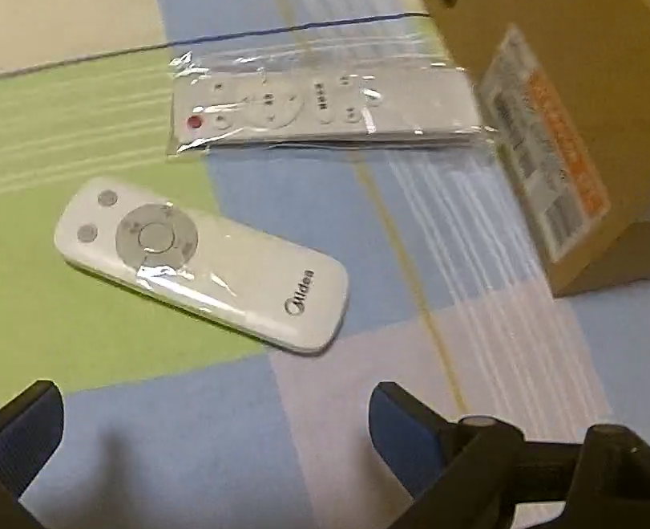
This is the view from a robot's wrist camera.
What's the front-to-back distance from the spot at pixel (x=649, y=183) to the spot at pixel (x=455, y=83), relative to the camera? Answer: ~3.4 inches
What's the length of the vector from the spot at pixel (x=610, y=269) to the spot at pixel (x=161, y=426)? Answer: ~7.8 inches
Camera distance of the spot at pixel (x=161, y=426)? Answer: ~8.1 inches
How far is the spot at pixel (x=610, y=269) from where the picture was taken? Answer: ~9.7 inches
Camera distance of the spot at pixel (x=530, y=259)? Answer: ~10.7 inches
